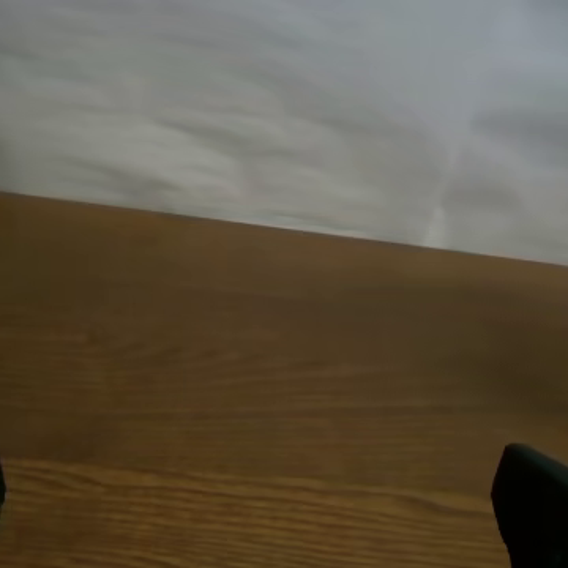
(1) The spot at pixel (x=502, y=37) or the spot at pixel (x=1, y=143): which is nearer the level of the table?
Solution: Of the spot at pixel (x=502, y=37) and the spot at pixel (x=1, y=143), the spot at pixel (x=1, y=143) is lower.
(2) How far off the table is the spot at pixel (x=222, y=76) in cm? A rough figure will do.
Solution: The spot at pixel (x=222, y=76) is 17 cm above the table.
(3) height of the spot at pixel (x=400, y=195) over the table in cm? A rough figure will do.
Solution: The spot at pixel (x=400, y=195) is 6 cm above the table.
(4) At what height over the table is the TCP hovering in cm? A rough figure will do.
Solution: The tool tip's height over the table is 17 cm.
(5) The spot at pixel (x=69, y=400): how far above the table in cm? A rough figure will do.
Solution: Measured up from the table, the spot at pixel (x=69, y=400) is at 0 cm.
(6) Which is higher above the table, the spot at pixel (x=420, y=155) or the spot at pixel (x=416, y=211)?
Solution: The one that's higher is the spot at pixel (x=420, y=155).
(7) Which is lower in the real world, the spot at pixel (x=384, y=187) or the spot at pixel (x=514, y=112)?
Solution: Of the spot at pixel (x=384, y=187) and the spot at pixel (x=514, y=112), the spot at pixel (x=384, y=187) is lower.
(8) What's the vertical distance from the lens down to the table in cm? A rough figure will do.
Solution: The camera is 25 cm above the table.
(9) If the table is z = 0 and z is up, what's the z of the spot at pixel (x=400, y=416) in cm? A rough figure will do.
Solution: The spot at pixel (x=400, y=416) is 0 cm above the table.
